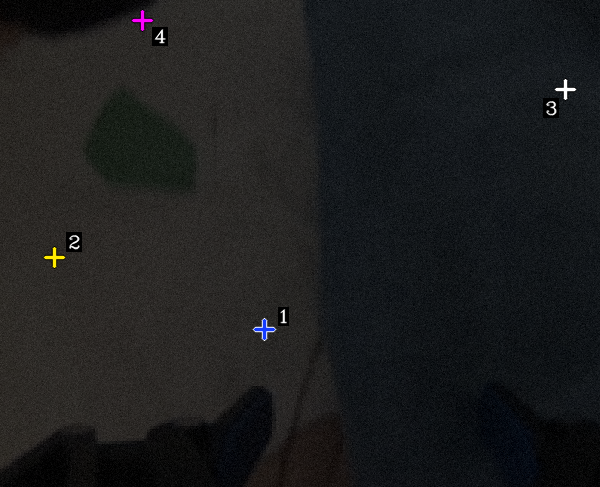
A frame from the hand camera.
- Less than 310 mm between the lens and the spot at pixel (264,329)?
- yes
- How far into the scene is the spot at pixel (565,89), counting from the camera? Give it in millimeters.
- approximately 225 mm
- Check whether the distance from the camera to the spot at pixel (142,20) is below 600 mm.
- yes
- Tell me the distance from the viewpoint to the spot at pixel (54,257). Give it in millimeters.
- approximately 238 mm
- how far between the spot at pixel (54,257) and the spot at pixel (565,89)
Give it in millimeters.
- approximately 270 mm
